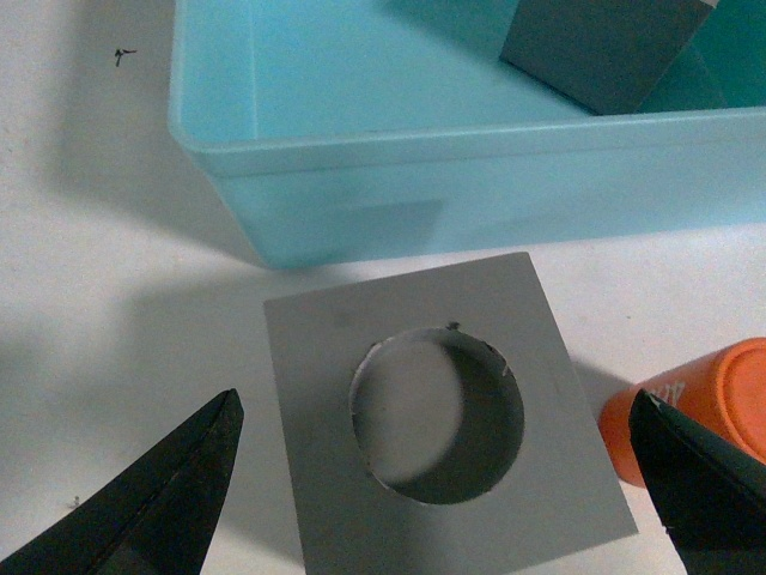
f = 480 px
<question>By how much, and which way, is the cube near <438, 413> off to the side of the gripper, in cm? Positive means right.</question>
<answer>0.8</answer>
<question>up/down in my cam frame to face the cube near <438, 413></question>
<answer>down</answer>
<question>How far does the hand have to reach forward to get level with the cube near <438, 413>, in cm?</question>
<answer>3.1</answer>
